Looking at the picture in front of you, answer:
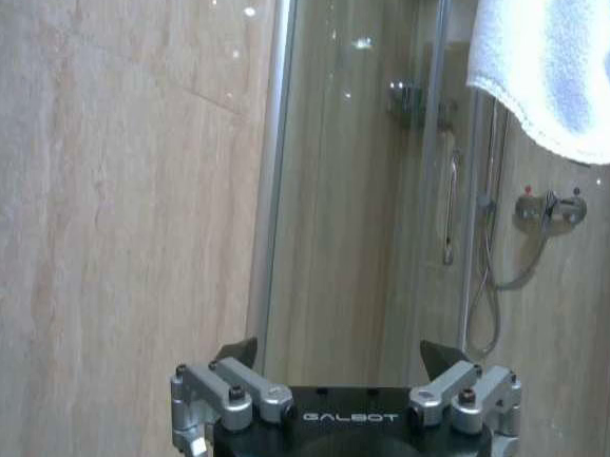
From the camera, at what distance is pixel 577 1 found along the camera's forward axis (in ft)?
1.595

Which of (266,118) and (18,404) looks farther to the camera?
(266,118)

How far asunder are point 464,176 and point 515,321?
79.8 centimetres

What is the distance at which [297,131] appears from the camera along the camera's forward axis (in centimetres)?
86.4

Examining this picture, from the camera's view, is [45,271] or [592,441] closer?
[45,271]

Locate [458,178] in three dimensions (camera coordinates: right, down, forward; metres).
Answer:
(0.277, -0.067, 0.606)

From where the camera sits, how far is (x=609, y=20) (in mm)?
485

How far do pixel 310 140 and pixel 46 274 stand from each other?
58.6cm

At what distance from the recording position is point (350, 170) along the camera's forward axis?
888 mm

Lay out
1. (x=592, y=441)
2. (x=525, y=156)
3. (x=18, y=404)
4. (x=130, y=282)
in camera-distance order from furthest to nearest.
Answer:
(x=525, y=156), (x=592, y=441), (x=130, y=282), (x=18, y=404)

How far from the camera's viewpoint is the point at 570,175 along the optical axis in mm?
1158

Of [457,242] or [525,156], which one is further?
[525,156]

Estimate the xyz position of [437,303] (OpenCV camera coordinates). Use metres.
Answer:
(0.241, 0.102, 0.609)

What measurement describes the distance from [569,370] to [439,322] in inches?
32.30

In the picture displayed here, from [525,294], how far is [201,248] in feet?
3.652

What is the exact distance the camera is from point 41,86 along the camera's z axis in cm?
48.7

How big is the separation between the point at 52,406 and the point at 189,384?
489 millimetres

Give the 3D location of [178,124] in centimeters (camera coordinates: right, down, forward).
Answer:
(-22.8, -14.3, 64.5)

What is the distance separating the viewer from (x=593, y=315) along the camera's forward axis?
41.79 inches

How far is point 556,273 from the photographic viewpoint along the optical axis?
1142mm

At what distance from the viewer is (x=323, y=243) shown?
0.843 m

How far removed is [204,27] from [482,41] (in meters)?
0.495

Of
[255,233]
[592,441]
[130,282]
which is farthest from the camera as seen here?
[592,441]
